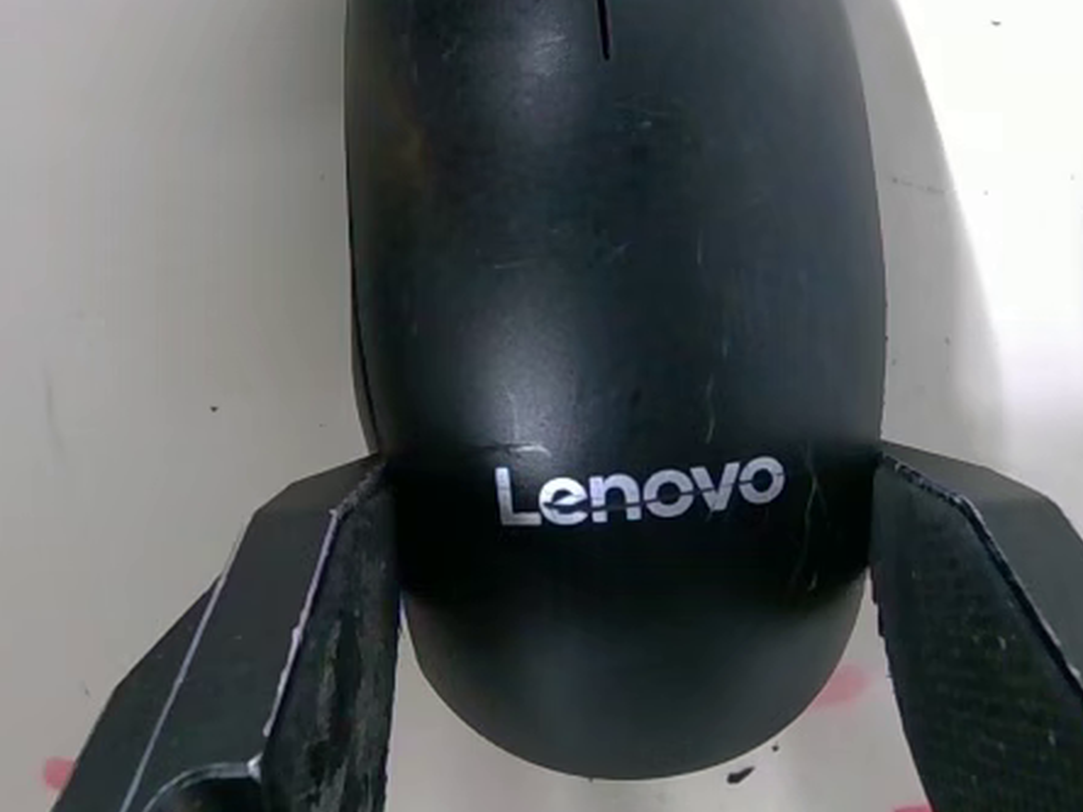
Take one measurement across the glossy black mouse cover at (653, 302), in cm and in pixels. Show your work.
Real size ≈ 5.4 cm
Endpoints: (354, 314), (880, 293)
Apparent size = √((880 - 354)² + (314 - 293)²) = 526 px
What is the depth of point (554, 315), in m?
0.087
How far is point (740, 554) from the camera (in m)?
0.086
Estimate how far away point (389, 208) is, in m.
0.096
